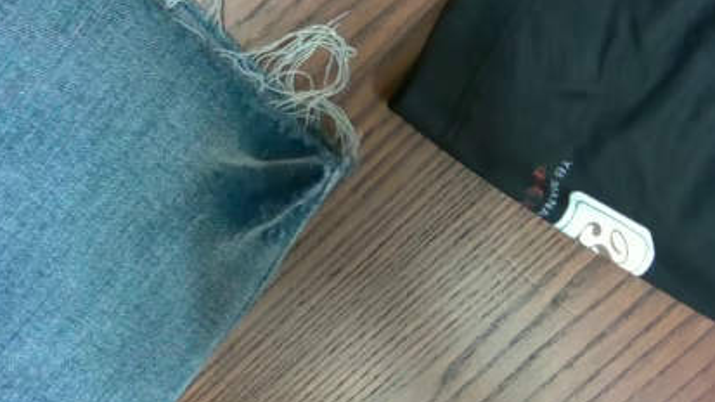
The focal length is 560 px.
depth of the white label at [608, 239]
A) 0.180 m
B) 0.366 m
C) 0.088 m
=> A)
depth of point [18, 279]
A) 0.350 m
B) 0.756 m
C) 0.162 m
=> C)
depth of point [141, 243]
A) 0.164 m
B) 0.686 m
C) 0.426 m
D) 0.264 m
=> A)
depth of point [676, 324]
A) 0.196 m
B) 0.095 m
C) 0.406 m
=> A)
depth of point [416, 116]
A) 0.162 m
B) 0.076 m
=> A)
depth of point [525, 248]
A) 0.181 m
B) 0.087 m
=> A)
